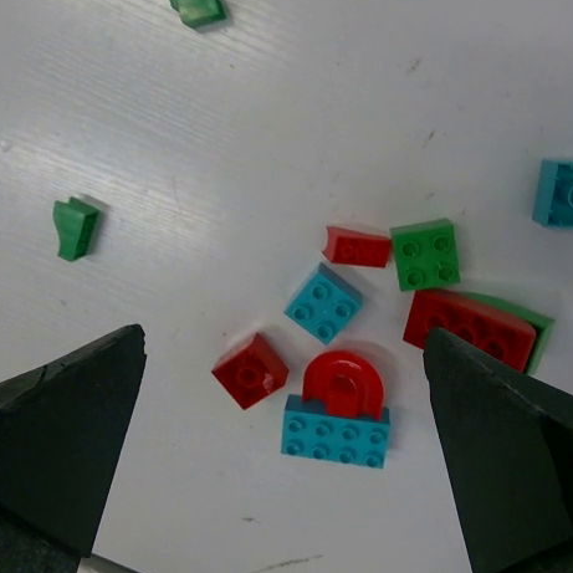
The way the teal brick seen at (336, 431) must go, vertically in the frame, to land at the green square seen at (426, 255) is up.
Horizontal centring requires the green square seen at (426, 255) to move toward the left.
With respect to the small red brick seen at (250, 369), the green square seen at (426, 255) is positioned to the right in the frame.
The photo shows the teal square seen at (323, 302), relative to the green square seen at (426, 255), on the left.
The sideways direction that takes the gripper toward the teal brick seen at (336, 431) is right.
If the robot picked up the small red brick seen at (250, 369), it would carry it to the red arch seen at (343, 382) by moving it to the right in the frame.
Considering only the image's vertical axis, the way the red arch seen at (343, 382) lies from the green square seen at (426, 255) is down.
